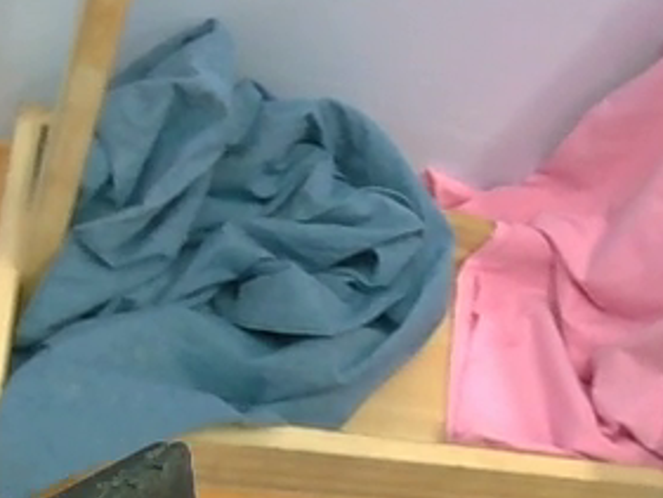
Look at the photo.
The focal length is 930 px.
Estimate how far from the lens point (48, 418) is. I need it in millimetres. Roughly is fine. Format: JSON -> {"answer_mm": 471}
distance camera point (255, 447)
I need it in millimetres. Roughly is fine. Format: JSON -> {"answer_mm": 513}
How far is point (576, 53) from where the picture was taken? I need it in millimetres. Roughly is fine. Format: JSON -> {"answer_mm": 706}
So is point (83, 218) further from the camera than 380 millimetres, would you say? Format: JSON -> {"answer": true}
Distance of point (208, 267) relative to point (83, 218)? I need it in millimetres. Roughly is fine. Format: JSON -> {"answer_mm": 75}
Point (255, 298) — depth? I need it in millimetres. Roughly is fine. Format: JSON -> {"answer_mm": 554}
